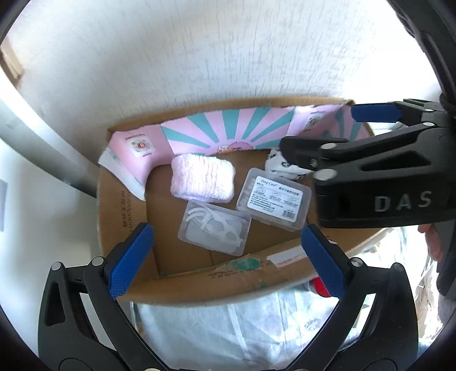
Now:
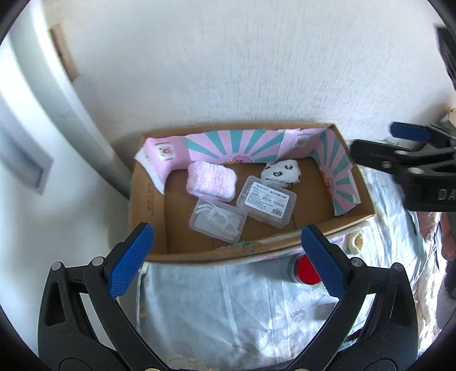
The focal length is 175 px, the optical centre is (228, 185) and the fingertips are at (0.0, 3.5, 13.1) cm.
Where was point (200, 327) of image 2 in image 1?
[206, 345]
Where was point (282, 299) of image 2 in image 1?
[295, 310]
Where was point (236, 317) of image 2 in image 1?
[244, 333]
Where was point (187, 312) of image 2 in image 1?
[189, 332]
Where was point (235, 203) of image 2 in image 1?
[234, 205]
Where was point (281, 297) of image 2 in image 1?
[294, 309]
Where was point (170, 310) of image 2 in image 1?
[170, 330]
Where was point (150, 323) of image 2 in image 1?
[150, 341]
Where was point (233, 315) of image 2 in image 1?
[240, 331]
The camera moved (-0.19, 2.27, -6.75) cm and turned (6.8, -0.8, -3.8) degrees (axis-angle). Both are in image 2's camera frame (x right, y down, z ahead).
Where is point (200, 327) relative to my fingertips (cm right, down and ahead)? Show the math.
Match in image 1: (206, 345)
Lens distortion: too large to triangulate
Estimated depth ≈ 21.8 cm
Right of the camera ≈ -4.7 cm
Down from the camera ≈ 23.5 cm
Offset = (right, down, depth) - fingertips = (-4.7, 23.5, 21.8) - (0.0, 3.5, 13.1) = (-4.7, 20.0, 8.7) cm
If I closed now, would that point be between the fingertips? no
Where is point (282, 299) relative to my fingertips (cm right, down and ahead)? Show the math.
Match in image 1: (295, 310)
Lens distortion: too large to triangulate
Estimated depth ≈ 24.1 cm
Right of the camera ≈ 9.0 cm
Down from the camera ≈ 19.2 cm
Offset = (right, down, depth) - fingertips = (9.0, 19.2, 24.1) - (0.0, 3.5, 13.1) = (9.0, 15.7, 11.0) cm
If I closed now, would that point be between the fingertips? no
